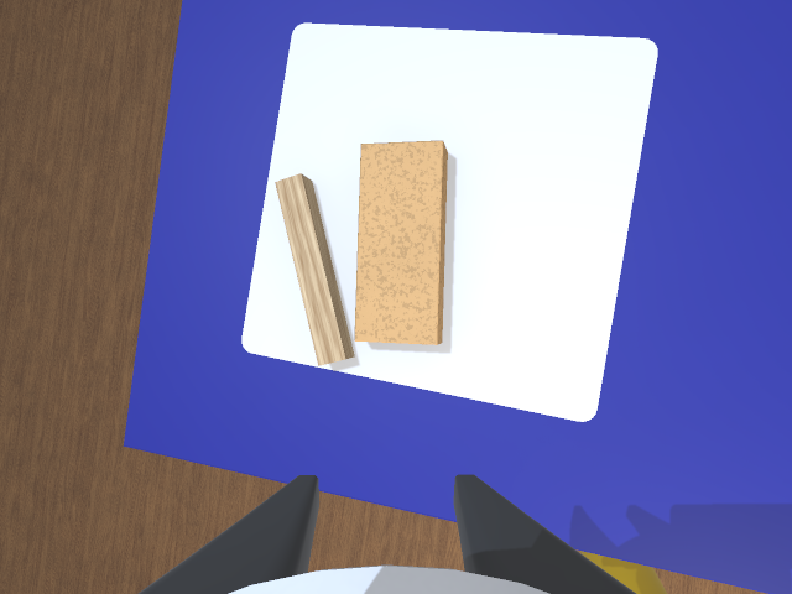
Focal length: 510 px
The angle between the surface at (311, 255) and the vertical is 90°.
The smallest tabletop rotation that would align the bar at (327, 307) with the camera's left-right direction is 76°.
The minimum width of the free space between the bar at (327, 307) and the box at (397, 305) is 0.012 meters.
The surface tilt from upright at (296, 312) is 90°.
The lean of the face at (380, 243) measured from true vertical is 90°.
